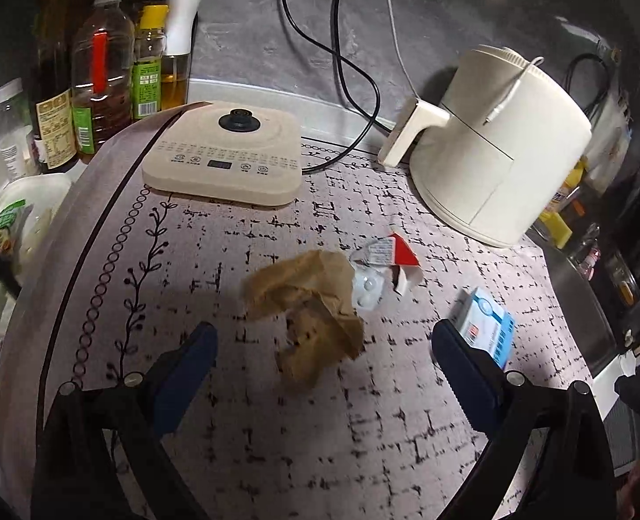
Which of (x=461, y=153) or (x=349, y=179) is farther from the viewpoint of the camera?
(x=349, y=179)

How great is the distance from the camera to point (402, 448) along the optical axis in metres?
0.15

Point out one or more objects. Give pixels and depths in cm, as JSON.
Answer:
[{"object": "torn red-and-white wrapper", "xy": [396, 260], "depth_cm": 24.0}, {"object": "patterned counter mat", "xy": [217, 247], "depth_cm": 22.0}, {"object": "crumpled brown paper", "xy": [310, 309], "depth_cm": 17.3}, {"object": "cream air fryer", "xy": [495, 150], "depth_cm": 25.2}, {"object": "empty blister pack", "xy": [367, 289], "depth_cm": 21.6}]

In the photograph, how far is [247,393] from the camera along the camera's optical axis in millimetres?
154

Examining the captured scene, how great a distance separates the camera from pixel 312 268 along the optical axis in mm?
169

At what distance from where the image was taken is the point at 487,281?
12.05 inches

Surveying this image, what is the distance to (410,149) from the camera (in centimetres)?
43.2

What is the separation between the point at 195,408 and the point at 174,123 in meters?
0.32

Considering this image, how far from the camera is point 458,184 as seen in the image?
0.998 feet

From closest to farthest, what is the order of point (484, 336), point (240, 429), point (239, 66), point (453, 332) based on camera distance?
1. point (453, 332)
2. point (240, 429)
3. point (484, 336)
4. point (239, 66)

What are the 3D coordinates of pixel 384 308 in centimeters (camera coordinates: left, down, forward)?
(-5.6, 4.3, 22.9)

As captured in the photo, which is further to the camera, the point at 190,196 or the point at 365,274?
the point at 190,196

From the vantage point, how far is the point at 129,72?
19.7 centimetres

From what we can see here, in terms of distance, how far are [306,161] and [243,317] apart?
0.24 m

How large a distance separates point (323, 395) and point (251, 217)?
0.17 m

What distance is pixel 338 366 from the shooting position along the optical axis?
7.25 inches

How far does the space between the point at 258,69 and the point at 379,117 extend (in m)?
0.23

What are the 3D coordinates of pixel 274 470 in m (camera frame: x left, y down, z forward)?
(0.028, 0.127, 0.125)
